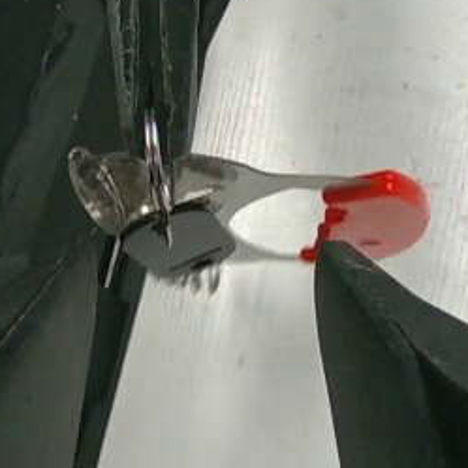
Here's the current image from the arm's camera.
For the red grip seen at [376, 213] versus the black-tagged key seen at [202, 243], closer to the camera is the black-tagged key.
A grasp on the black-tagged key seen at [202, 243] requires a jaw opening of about 2.0 cm.
